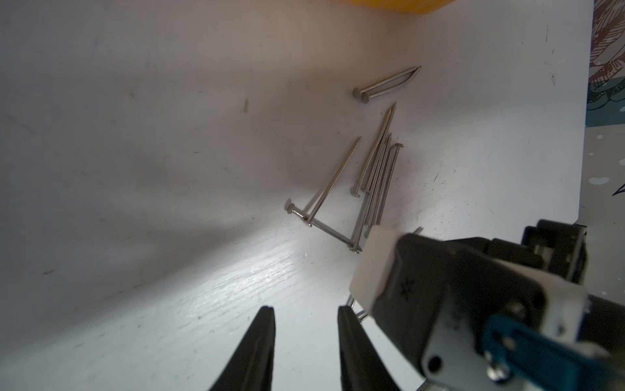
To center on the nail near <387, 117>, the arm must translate right.
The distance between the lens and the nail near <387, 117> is 18 centimetres.
